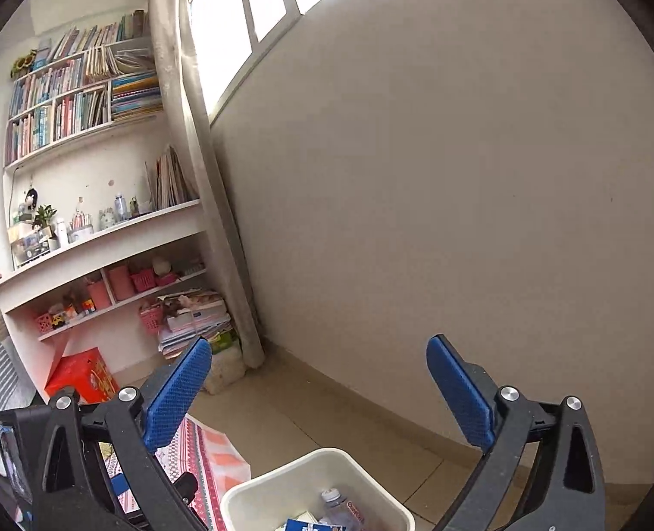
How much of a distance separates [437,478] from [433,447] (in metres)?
0.089

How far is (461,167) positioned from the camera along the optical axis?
1.064ft

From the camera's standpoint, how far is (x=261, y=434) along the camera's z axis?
27.50 inches

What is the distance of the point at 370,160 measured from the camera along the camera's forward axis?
44.4cm

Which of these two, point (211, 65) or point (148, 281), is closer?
point (211, 65)

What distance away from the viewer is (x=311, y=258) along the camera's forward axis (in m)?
0.685

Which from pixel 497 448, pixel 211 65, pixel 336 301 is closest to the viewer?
pixel 497 448

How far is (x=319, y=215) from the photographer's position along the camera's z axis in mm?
605

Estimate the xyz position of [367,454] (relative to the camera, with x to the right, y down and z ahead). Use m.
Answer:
(0.109, 0.492, 0.557)

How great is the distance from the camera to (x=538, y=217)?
25.9cm

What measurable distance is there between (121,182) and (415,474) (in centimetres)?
163.4

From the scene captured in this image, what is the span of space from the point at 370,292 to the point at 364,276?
38 mm

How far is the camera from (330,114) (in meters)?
0.469

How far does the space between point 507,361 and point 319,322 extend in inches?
20.46

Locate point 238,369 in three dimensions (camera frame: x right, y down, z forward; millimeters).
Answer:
(-365, 431, 995)

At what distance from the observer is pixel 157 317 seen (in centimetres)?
100.8

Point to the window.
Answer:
(243, 30)

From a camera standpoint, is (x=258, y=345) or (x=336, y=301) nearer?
(x=336, y=301)
